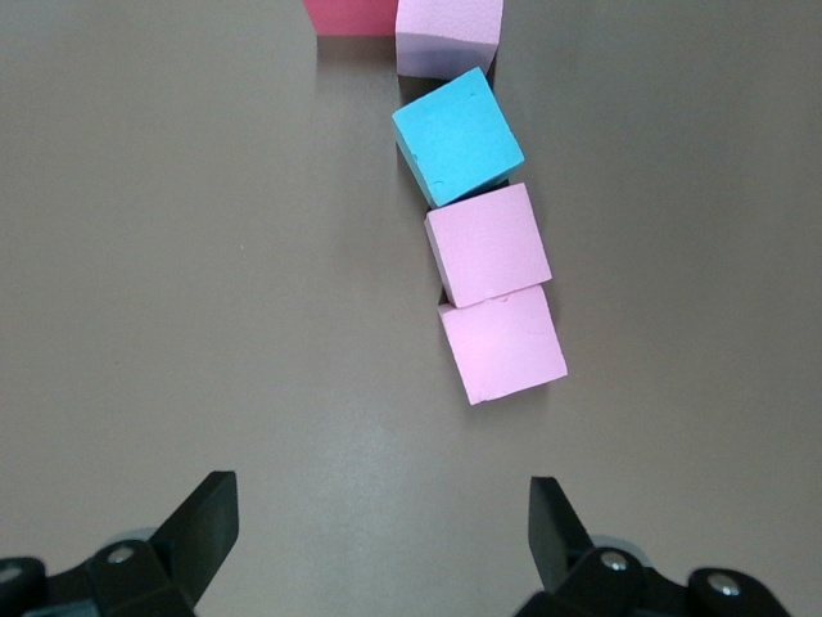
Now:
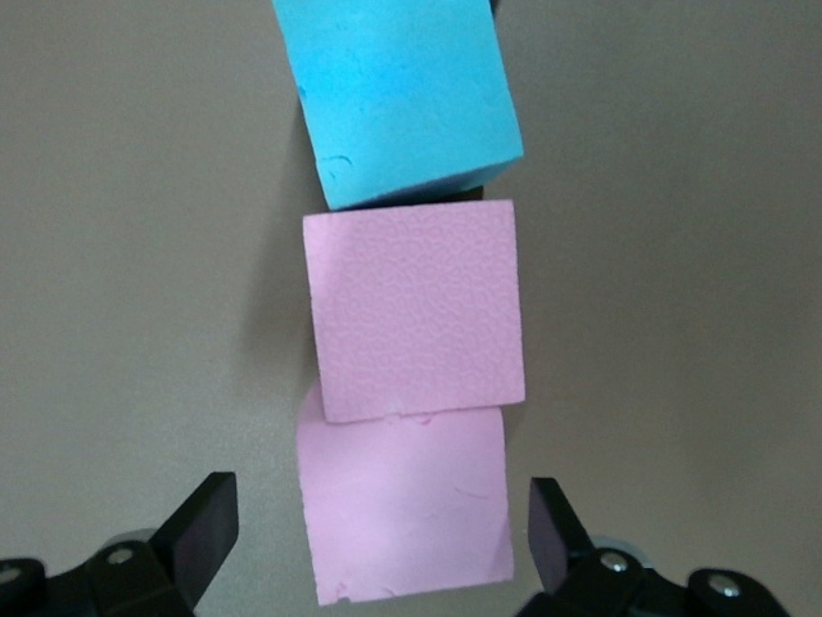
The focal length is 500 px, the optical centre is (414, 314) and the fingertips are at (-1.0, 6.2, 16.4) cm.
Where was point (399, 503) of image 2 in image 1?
[500, 344]
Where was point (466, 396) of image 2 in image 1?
[522, 282]
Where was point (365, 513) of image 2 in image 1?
[484, 353]
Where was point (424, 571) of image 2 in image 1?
[520, 378]
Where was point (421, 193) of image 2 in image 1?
[479, 189]
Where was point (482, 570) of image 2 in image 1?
[550, 372]
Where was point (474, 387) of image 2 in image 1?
[525, 276]
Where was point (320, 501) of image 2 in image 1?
[461, 351]
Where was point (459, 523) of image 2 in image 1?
[532, 349]
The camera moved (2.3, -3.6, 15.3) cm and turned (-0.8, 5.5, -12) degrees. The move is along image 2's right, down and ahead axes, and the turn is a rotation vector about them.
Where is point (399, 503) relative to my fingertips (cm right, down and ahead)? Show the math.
Match in image 1: (500, 344)
Lens distortion: small
Corrected for the turn = (500, 344) rotated by (0.8, -5.5, 12) degrees = (444, 349)
Shift in y = 349 - 503 = -154 px
Pixels from centre = 349 - 314 = 35 px
Depth = (focal length * move down - pixels from centre * move ahead) / shift = (500 * (-3.6) - 35 * 15.3) / (-154) = (-1800 - 535.5) / (-154) = -2335.5 / (-154) = 15.2 cm
Right of the camera = (x - centre x) * depth / focal length = (399 - 414) * 15.2 / 500 = -0.5 cm
Down from the camera = (y - centre y) * depth / focal length = (503 - 314) * 15.2 / 500 = 5.7 cm
From the fingertips = (right, down, depth) - fingertips = (-0.5, 5.7, 15.2) - (-1.0, 6.2, 16.4) = (0.5, -0.5, -1.2) cm
If I closed now, would that point be between the fingertips? yes
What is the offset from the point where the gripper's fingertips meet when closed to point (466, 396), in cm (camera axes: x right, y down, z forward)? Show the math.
Match in image 1: (522, 282)
Lens distortion: small
Corrected for the turn = (522, 282) rotated by (0.8, -5.5, 12) degrees = (478, 293)
Shift in y = 293 - 396 = -103 px
Pixels from centre = 293 - 314 = -21 px
Depth = (focal length * move down - pixels from centre * move ahead) / shift = (500 * (-3.6) - (-21) * 15.3) / (-103) = (-1800 - (-321.3)) / (-103) = -1478.7 / (-103) = 14.4 cm
Right of the camera = (x - centre x) * depth / focal length = (466 - 414) * 14.4 / 500 = 1.5 cm
Down from the camera = (y - centre y) * depth / focal length = (396 - 314) * 14.4 / 500 = 2.4 cm
From the fingertips = (right, down, depth) - fingertips = (1.5, 2.4, 14.4) - (-1.0, 6.2, 16.4) = (2.5, -3.8, -2.0) cm
If I closed now, would that point be between the fingertips? no
